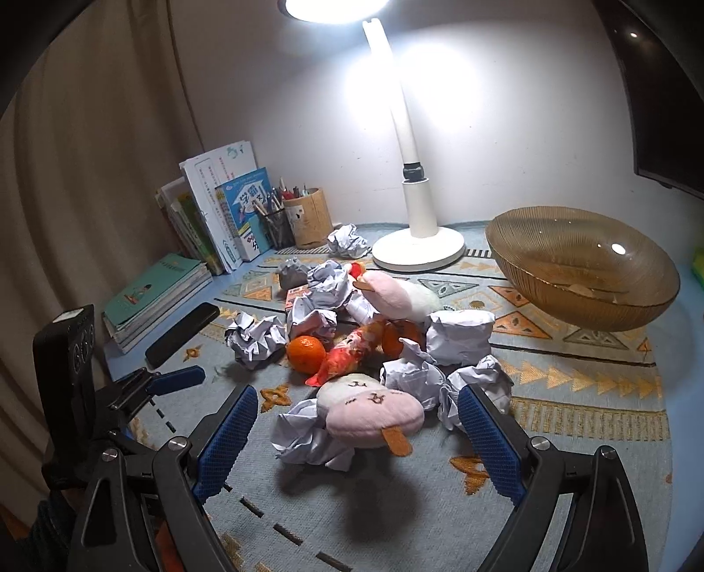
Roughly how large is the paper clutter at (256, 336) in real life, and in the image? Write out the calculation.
Physical size ≈ 5.9 cm
Edges: (239, 313), (270, 355)
Apparent size = √((270 − 239)² + (355 − 313)²) = 52 px
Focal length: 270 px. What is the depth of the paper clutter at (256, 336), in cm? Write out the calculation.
Distance = focal length × physical size / apparent size = 270 × 5.9 / 52 = 30.6 cm
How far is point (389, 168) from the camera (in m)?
0.476
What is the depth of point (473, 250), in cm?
40.8
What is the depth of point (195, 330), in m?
0.409
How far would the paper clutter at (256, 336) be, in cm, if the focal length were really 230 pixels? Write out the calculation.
Distance = focal length × physical size / apparent size = 230 × 5.9 / 52 = 26.1 cm
